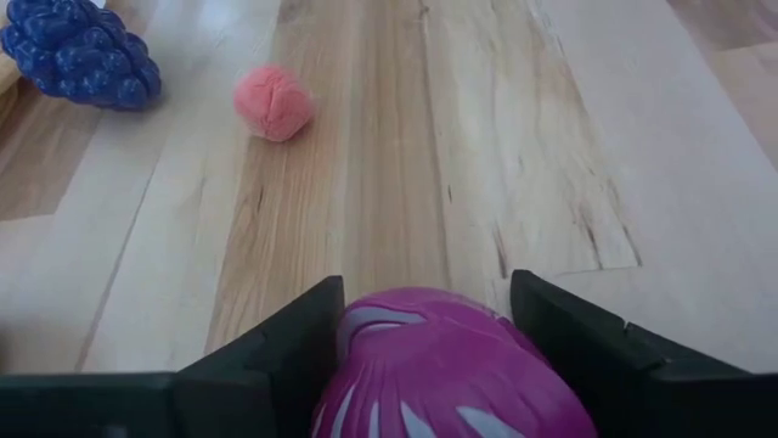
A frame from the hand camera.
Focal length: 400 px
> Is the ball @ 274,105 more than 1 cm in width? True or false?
True
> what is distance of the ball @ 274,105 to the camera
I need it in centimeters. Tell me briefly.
About 14.2 cm from the camera.
